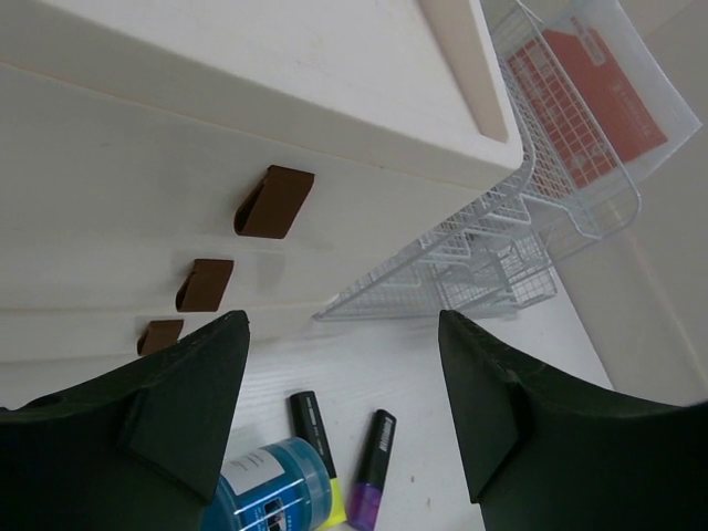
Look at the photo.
**Question:** distance from camera to pixel (133, 318)?
**Answer:** It's about 24.9 cm away.

**Question:** What depth does the camera see pixel (449, 120) at?
**Answer:** 22.3 cm or so.

**Question:** As seen in the photo, which lies farther from the camera: pixel (304, 160) or pixel (68, 28)?
**Answer:** Pixel (304, 160) is farther.

